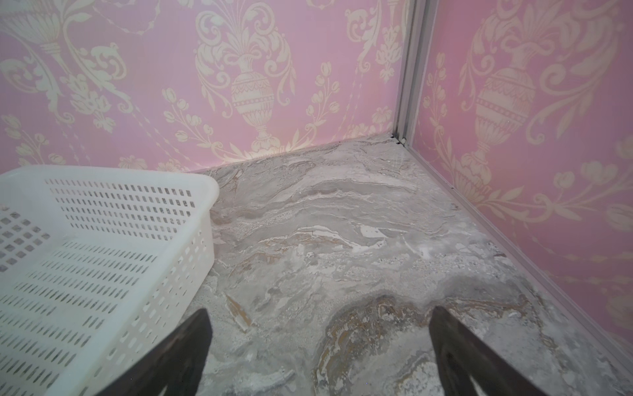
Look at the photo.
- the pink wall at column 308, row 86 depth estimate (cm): 44.7
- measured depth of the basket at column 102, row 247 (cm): 33.0
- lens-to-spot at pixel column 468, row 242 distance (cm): 28.1
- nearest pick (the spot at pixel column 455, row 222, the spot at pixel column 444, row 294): spot at pixel column 444, row 294
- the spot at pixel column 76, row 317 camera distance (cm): 25.3
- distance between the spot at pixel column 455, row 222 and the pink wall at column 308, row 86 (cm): 34.6
